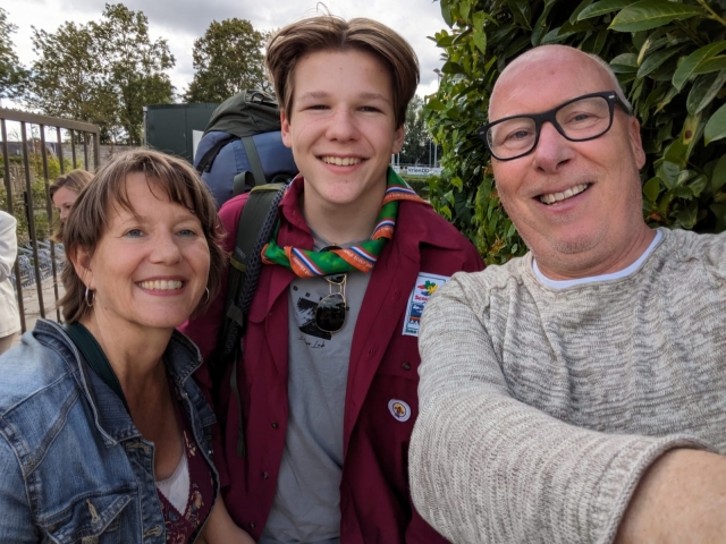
[INFO] distance from the black eyeglasses near (560, 117) to the scout neckerchief near (347, 254): 303 mm
[INFO] distance from the backpack near (228, 176) to the backpack strap near (244, 285): 324 mm
[INFO] distance from the surface at (605, 298) to the maroon scout shirt near (365, 380): 295 mm
[INFO] distance from the surface at (555, 217) to the surface at (663, 364): 185 mm
[INFO] distant one of the backpack near (228, 176), the maroon scout shirt: The backpack
[INFO] nearest pick (the black eyeglasses near (560, 117), the scout neckerchief): The black eyeglasses
